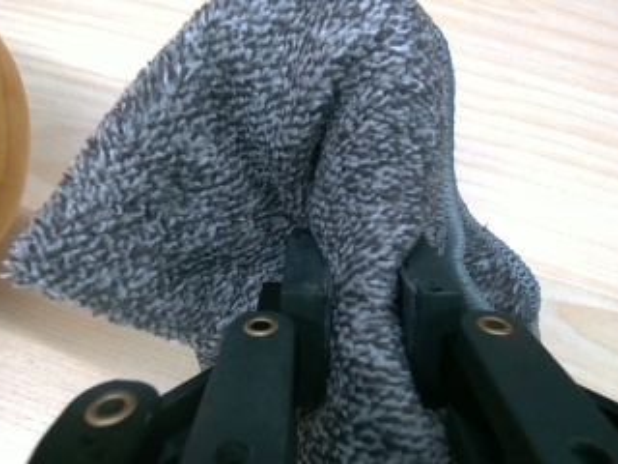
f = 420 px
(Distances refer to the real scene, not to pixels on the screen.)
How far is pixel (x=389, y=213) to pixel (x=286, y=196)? 2.5 cm.
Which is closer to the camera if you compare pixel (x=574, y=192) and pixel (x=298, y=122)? Pixel (x=298, y=122).
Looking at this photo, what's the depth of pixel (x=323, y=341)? 7.7 cm.
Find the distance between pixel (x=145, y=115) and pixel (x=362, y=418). 7.3 cm.
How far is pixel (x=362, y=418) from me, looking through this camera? 7.2 cm.
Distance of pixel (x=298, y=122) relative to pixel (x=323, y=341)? 4.3 cm.
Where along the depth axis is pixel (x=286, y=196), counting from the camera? 9.6 cm.
